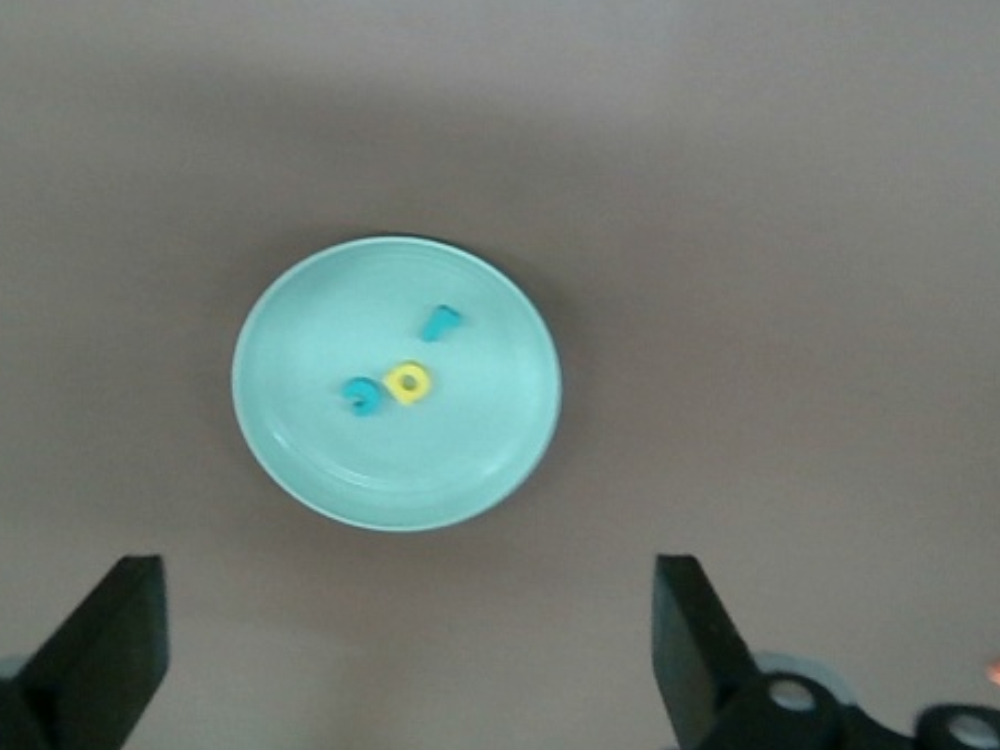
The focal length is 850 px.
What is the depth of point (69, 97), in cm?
49.0
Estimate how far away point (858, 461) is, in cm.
56.7
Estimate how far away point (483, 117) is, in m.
0.497
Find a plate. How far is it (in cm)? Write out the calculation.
Position in the image: (398, 367)
Edge pixels: (233, 383), (560, 383)
Size in the image = 560 - 233 = 327 px
Physical size: about 19.9 cm
Distance = focal length * physical size / size in the image = 850 * 19.9 / 327 = 51.7 cm
